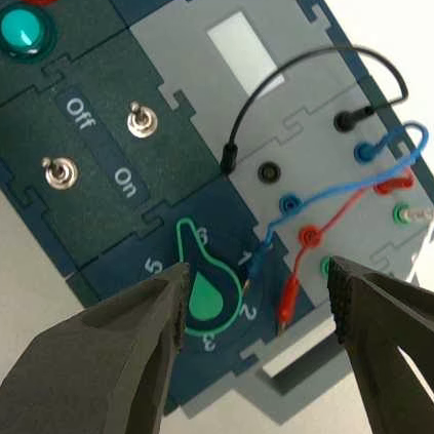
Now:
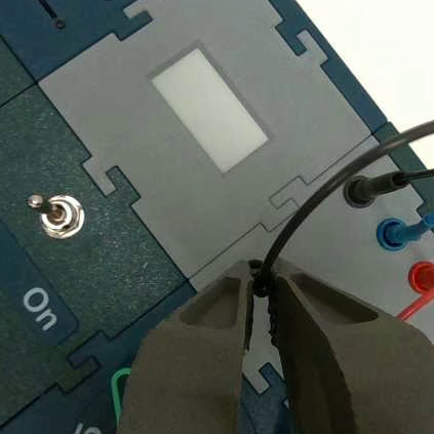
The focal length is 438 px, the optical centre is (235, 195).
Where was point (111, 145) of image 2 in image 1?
[177, 75]
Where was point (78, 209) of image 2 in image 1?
[154, 118]
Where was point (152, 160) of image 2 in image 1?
[205, 88]
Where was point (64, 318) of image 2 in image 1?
[141, 190]
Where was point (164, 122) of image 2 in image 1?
[214, 62]
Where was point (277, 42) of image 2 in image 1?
[297, 11]
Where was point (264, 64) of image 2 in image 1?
[286, 26]
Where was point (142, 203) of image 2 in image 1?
[196, 117]
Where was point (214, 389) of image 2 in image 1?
on the gripper
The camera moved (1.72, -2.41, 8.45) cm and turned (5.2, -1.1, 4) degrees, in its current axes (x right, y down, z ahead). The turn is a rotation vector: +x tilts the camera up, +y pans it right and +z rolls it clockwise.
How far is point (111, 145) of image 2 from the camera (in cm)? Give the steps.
Match in image 1: (177, 75)
Lens distortion: small
Corrected for the turn = (177, 75) rotated by (-5.2, 1.1, -4) degrees = (180, 121)
Disparity in x = 180 - 111 = 69 px
Pixels from centre = 180 - 235 = -55 px
Depth = (focal length * move right - pixels from centre * move ahead) / disparity = (438 * 1.72 - (-55) * 8.45) / 69 = (753.36 - (-464.75)) / 69 = 1218.11 / 69 = 17.7 cm
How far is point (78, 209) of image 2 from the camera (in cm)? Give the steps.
Match in image 1: (154, 118)
Lens distortion: small
Corrected for the turn = (154, 118) rotated by (-5.2, 1.1, -4) degrees = (160, 164)
Disparity in x = 160 - 78 = 82 px
Pixels from centre = 160 - 235 = -75 px
Depth = (focal length * move right - pixels from centre * move ahead) / disparity = (438 * 1.72 - (-75) * 8.45) / 82 = (753.36 - (-633.75)) / 82 = 1387.11 / 82 = 16.9 cm
